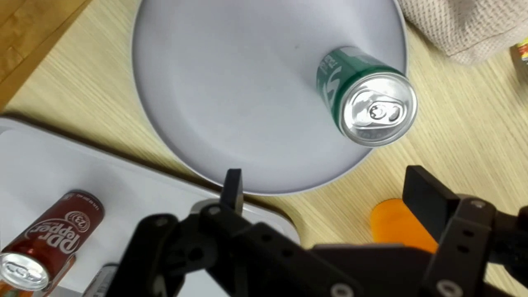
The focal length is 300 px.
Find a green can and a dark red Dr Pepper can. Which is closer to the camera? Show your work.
Green can: pixel (365, 90), depth ≈ 19.9 cm
Dark red Dr Pepper can: pixel (35, 256), depth ≈ 30.0 cm
Compare the depths: 19.9 < 30.0
Answer: green can
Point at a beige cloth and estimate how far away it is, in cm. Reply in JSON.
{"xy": [472, 28], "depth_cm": 24.5}
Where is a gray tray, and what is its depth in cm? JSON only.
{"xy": [52, 165], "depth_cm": 37.1}
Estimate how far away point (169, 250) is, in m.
0.099
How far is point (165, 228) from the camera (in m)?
0.104
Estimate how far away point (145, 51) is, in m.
0.298
